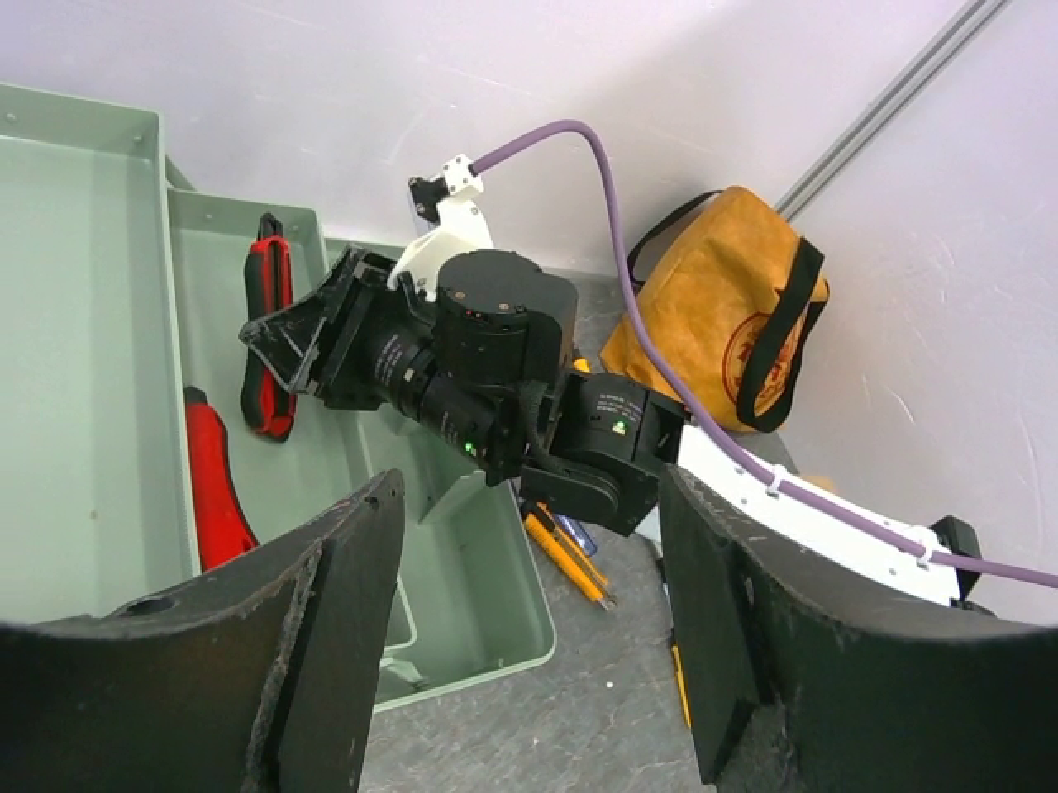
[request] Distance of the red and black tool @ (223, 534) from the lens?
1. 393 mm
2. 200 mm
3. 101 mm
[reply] 1
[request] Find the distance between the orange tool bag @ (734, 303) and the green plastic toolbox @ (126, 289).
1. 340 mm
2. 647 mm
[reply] 2
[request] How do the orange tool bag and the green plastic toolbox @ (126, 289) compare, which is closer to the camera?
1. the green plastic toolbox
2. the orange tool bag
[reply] 1
